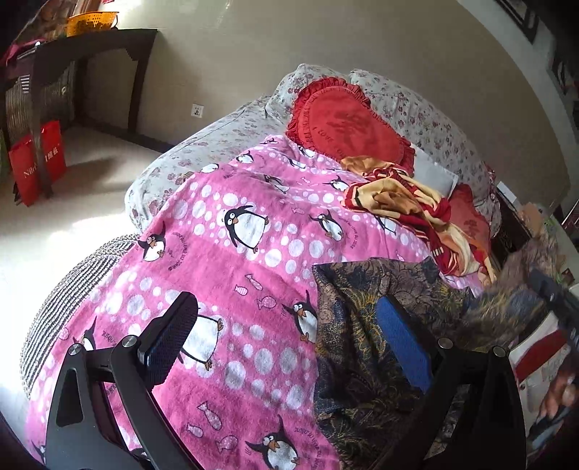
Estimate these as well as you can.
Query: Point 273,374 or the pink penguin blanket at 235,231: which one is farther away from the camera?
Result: Farther: the pink penguin blanket at 235,231
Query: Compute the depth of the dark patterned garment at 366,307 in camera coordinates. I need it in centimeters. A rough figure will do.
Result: Around 22 cm.
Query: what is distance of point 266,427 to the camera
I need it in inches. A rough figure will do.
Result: Estimated at 5 in.
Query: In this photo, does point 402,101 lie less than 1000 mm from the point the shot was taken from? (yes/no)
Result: Yes.
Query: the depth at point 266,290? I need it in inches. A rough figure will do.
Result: Roughly 9 in from the viewpoint.
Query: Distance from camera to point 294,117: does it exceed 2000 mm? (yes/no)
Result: No.
